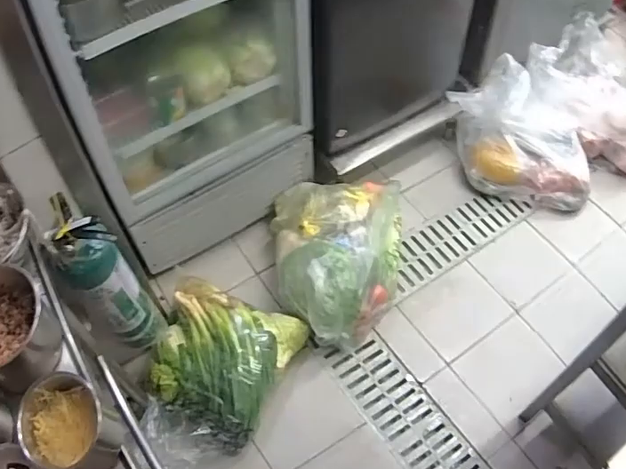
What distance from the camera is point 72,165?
1.07 meters

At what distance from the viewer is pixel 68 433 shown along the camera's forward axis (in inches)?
26.14

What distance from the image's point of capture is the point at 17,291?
0.79 metres

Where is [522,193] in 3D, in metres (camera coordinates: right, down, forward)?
(0.760, -0.155, 1.908)

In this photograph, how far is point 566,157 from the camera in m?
1.91

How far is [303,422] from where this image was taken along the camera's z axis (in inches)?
60.08

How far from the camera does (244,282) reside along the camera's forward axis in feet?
5.79

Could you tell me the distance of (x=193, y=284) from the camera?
156.7 cm

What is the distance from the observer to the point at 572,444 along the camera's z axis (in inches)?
51.63

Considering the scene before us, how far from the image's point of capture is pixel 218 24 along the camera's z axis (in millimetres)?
1595
